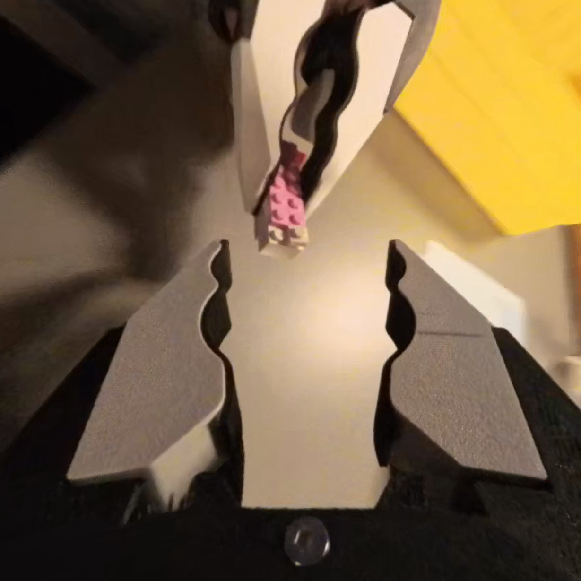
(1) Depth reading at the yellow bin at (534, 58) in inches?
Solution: 8.5 inches
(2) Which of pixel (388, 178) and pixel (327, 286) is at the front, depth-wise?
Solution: pixel (327, 286)
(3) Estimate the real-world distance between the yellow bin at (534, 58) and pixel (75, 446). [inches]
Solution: 11.4 inches
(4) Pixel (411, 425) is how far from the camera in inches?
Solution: 2.7 inches
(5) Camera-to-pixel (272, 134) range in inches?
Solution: 5.7 inches
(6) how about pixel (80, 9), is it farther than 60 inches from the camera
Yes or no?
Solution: no
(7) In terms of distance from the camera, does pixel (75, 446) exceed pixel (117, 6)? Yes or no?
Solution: no
